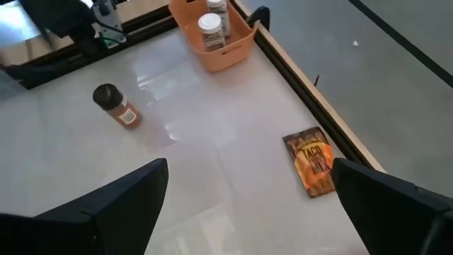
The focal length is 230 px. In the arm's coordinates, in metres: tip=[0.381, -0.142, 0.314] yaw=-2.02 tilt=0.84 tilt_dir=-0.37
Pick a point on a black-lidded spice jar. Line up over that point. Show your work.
Black-lidded spice jar: pixel (115, 105)
Going straight down, the gripper lands at: (252, 222)
Offset right in the image ≈ -0.237 m
Offset up in the image ≈ 0.189 m
Image right, in the arm's axes = (cos(yaw), sin(yaw)) = (cos(-2.02), sin(-2.02)) = (-0.434, -0.901)
Image up, in the arm's axes = (-sin(yaw), cos(yaw)) = (0.901, -0.434)
Move = offset right × image right + offset up × image up = -0.237 × (-0.434, -0.901) + 0.189 × (0.901, -0.434) = (0.273, 0.132) m
New position = tip + move = (0.381, -0.142) + (0.273, 0.132) = (0.654, -0.010) m
Length of the move = √(0.273² + 0.132²) = 0.303 m
Lined up already (within 0.02 m)? 0.303 ≥ 0.02, so no
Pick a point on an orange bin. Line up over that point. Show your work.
Orange bin: pixel (228, 57)
Going straight down, the gripper lands at: (252, 222)
Offset right in the image ≈ -0.038 m
Offset up in the image ≈ 0.326 m
Image right, in the arm's axes = (cos(yaw), sin(yaw)) = (cos(-2.02), sin(-2.02)) = (-0.434, -0.901)
Image up, in the arm's axes = (-sin(yaw), cos(yaw)) = (0.901, -0.434)
Move = offset right × image right + offset up × image up = -0.038 × (-0.434, -0.901) + 0.326 × (0.901, -0.434) = (0.310, -0.107) m
New position = tip + move = (0.381, -0.142) + (0.310, -0.107) = (0.691, -0.249) m
Length of the move = √(0.310² + (-0.107)²) = 0.328 m
Lined up already (within 0.02 m)? 0.328 ≥ 0.02, so no
